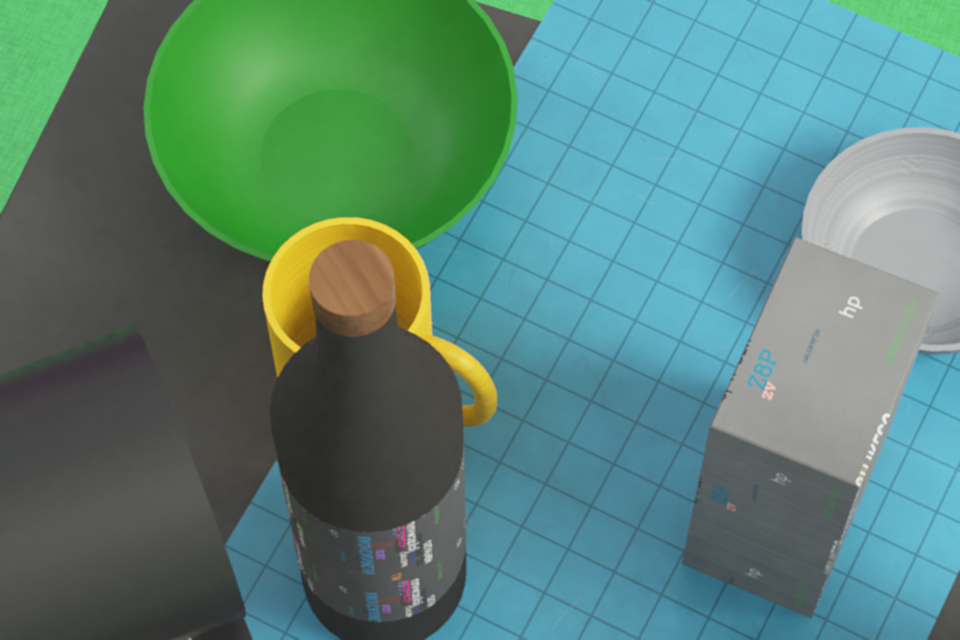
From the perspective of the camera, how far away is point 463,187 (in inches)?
47.00

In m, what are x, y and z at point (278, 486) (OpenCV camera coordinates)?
(-0.095, 0.078, 1.154)

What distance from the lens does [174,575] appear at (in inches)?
31.65

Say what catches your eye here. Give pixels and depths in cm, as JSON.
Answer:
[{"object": "bottle", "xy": [371, 458], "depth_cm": 93.8}]

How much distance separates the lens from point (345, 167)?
1.224 metres

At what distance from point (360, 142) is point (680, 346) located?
192mm

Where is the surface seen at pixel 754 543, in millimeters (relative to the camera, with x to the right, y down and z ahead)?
(120, 98, 1077)

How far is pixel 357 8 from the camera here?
1237 millimetres

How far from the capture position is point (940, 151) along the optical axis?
1202 mm

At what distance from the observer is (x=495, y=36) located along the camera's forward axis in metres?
1.197

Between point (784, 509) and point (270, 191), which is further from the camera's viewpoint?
point (270, 191)

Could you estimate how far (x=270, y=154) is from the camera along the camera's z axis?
4.028 feet

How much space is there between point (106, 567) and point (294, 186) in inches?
17.72

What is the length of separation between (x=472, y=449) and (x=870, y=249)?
0.724ft

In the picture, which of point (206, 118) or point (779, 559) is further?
point (206, 118)

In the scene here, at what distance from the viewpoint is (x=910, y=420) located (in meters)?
1.168

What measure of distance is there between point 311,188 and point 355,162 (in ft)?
0.085

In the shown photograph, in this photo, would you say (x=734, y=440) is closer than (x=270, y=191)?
Yes
